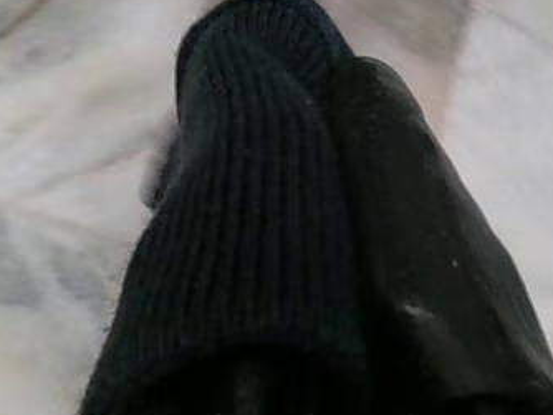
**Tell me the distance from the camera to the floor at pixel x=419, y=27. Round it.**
79 cm

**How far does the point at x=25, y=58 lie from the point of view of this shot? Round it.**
81 cm

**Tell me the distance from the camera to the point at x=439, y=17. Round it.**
80 cm

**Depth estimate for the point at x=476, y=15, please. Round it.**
80 cm

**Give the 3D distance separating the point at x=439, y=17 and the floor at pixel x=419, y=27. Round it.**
3 cm

